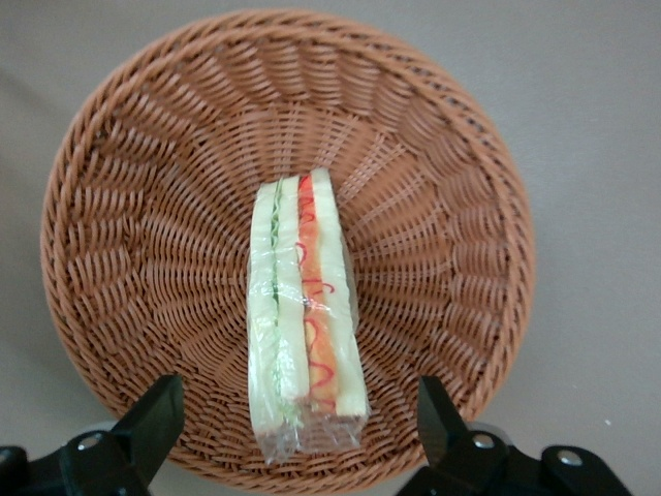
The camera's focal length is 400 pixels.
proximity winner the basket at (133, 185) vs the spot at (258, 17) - The spot at (258, 17)
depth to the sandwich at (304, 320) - 0.186 metres
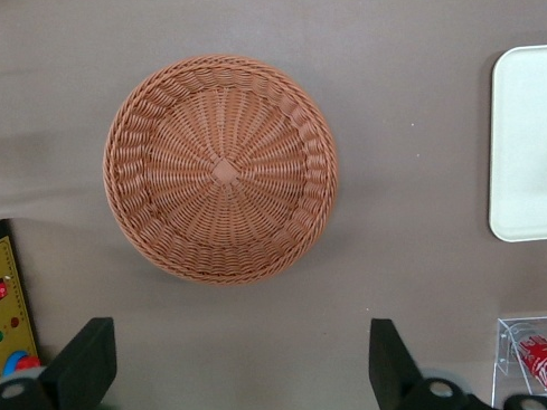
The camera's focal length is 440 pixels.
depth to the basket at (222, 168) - 0.587 metres
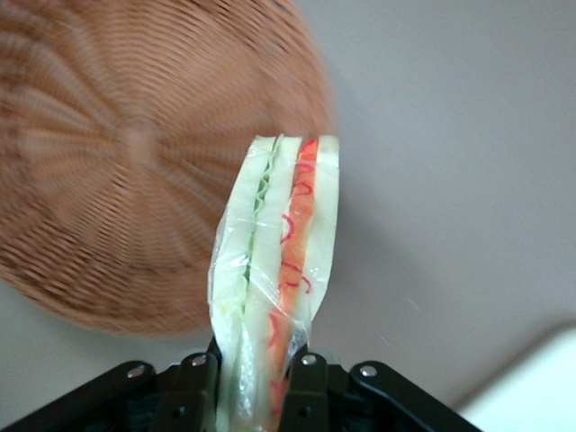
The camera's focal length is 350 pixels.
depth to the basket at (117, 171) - 0.287 metres
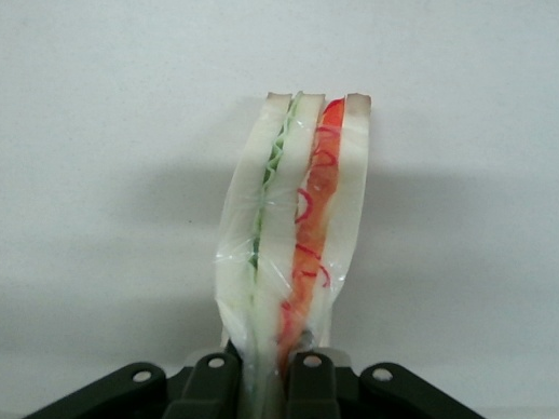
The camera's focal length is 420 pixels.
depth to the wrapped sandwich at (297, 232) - 0.137 metres
